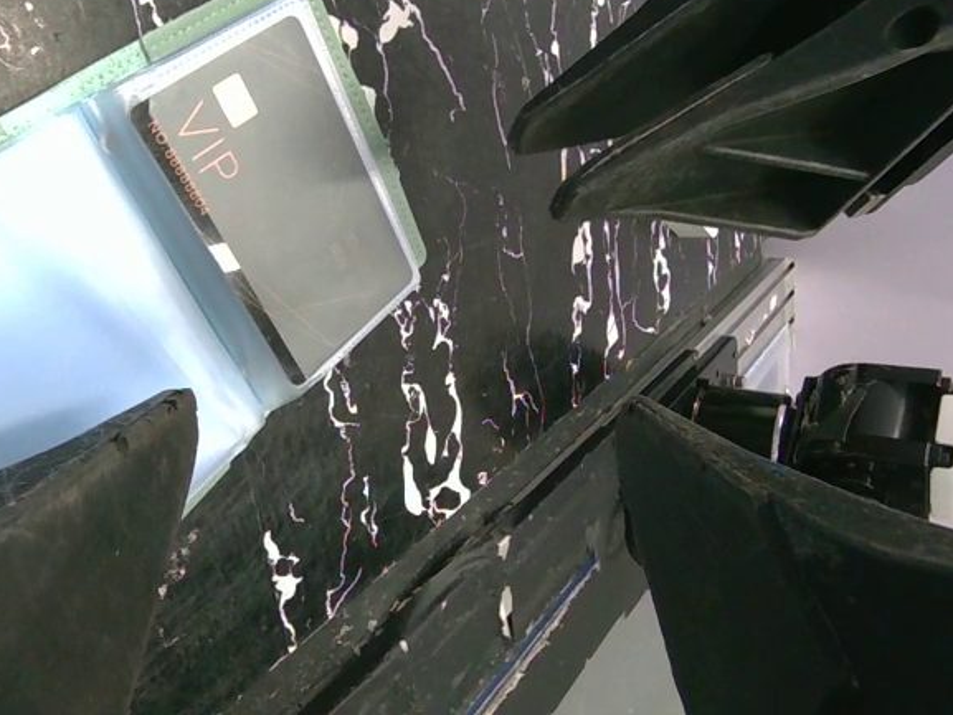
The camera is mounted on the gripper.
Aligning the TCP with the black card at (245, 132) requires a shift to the left.
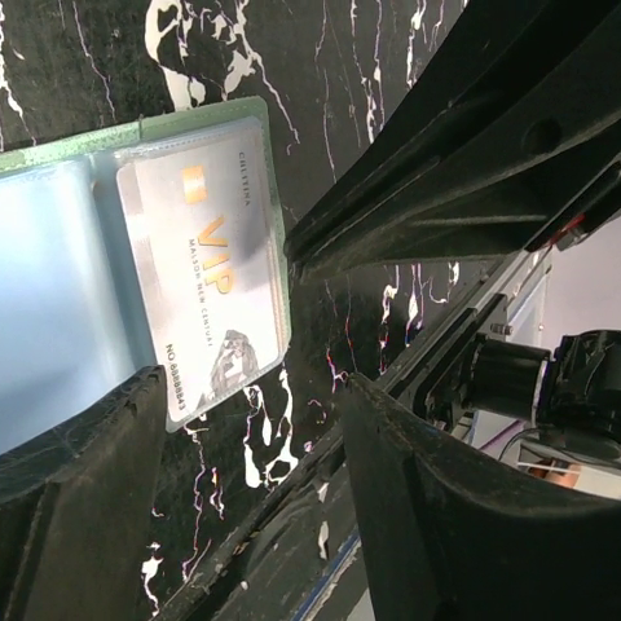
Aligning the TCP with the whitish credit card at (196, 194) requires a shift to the left.
